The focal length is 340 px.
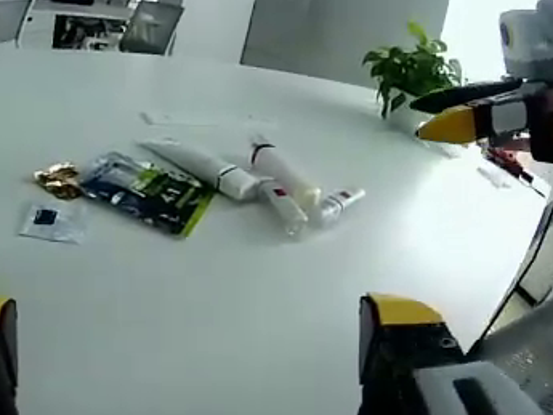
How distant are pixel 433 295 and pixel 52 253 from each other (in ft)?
1.42

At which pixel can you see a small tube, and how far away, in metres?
(335, 199), 0.460 metres

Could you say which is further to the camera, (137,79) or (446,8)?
(446,8)

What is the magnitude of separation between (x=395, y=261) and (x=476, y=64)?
240.6 centimetres

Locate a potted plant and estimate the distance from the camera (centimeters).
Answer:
(414, 71), 97.8 centimeters

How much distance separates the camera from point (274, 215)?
436 mm

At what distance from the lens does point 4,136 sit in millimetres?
362

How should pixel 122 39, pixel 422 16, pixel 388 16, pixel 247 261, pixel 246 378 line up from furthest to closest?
pixel 388 16, pixel 422 16, pixel 122 39, pixel 247 261, pixel 246 378

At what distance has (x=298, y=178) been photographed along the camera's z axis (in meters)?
0.46

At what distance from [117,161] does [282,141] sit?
343mm

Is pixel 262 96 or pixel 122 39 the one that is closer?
pixel 262 96

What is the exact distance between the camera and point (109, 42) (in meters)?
1.91

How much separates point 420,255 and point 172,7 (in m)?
2.20

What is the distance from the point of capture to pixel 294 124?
30.55 inches

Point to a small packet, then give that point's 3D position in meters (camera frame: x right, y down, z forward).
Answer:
(45, 221), at (-0.226, 0.023, 0.281)

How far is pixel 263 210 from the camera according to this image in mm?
435

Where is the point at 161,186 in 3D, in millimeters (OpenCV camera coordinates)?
(-141, -24, 398)

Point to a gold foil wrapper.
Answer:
(53, 181)

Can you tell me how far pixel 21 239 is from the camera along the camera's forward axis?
25.1 centimetres

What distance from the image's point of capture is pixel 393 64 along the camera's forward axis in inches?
40.38

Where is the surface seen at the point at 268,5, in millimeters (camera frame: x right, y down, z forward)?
(7, -2355, 3505)

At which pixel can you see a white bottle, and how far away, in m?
(278, 191), 0.431 m

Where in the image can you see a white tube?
(215, 175)
